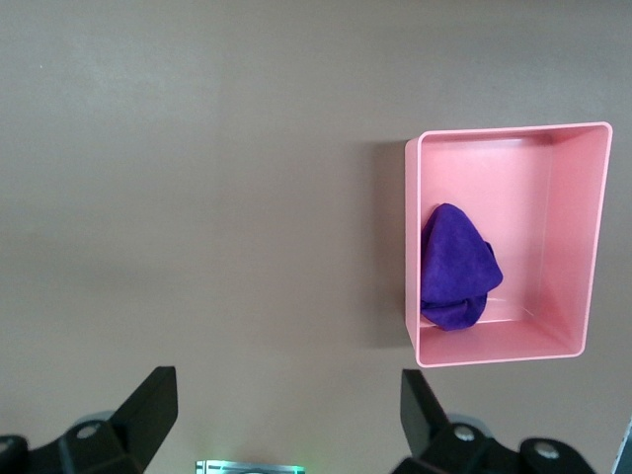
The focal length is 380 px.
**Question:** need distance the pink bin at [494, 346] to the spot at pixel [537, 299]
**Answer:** 0.127 metres

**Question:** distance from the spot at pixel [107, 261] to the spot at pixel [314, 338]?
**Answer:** 0.349 metres

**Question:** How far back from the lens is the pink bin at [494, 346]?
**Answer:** 0.570 metres

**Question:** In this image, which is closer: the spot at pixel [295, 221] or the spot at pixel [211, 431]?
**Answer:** The spot at pixel [295, 221]

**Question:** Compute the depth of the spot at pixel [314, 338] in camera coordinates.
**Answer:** 0.633 metres

